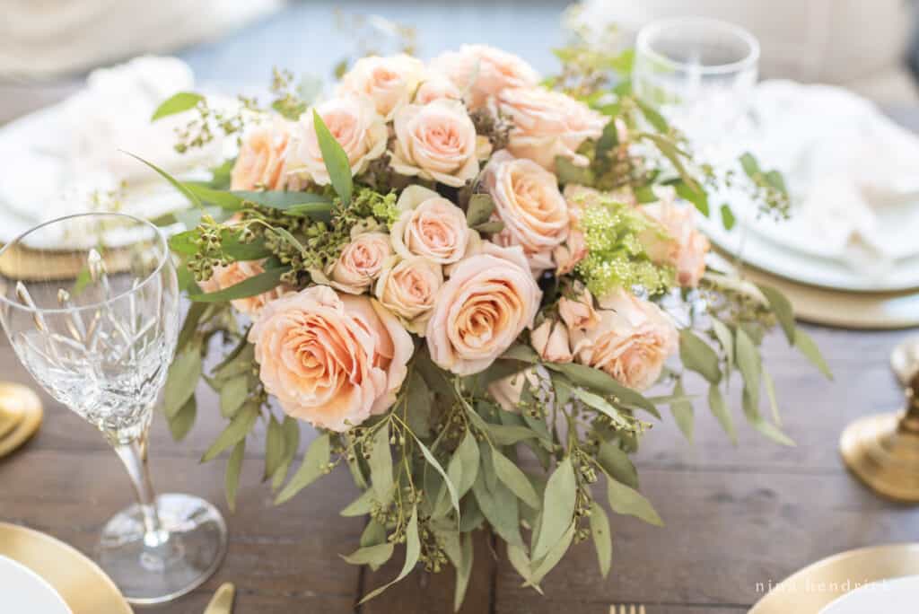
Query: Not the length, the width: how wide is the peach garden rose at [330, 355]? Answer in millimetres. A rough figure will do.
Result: 82 millimeters
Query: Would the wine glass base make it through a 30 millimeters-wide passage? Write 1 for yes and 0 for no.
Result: 0
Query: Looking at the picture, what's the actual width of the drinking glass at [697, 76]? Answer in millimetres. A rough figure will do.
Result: 85 millimeters
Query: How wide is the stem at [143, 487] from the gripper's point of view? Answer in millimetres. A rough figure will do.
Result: 11 millimeters
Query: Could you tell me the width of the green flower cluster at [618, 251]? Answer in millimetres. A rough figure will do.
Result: 59 millimeters
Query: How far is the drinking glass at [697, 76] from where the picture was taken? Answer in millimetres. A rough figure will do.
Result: 913 millimeters
